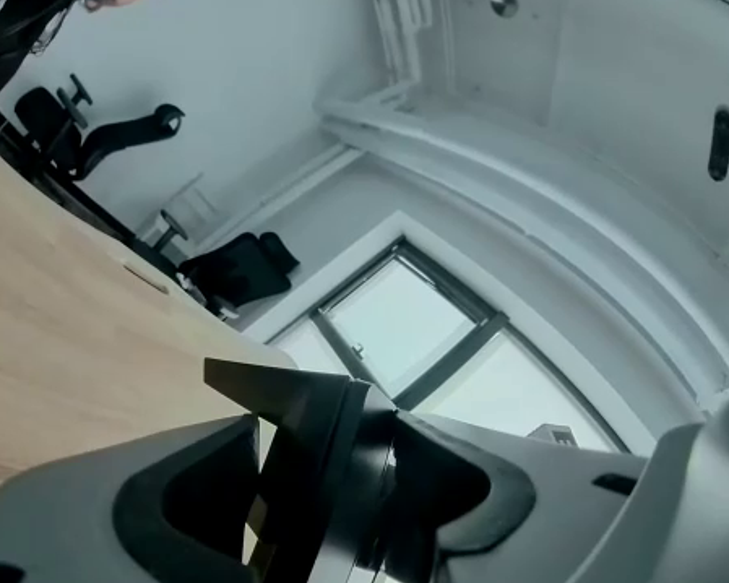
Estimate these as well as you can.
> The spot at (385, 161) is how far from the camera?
1.80 m.
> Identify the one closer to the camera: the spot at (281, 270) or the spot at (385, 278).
The spot at (281, 270), by the look of it.
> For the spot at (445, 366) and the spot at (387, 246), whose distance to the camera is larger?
The spot at (387, 246), I'd say.
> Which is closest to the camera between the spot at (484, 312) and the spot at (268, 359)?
The spot at (268, 359).
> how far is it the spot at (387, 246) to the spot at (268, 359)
Roughly 1.33 m in a straight line.
